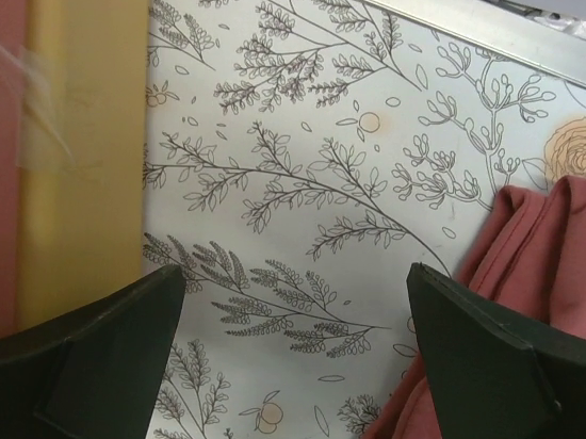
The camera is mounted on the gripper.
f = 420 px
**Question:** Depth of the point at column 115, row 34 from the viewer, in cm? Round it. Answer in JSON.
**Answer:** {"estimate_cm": 15}

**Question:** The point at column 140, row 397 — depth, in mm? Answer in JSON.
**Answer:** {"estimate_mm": 111}

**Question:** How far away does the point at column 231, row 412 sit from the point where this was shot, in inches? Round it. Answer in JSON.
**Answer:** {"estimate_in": 7}

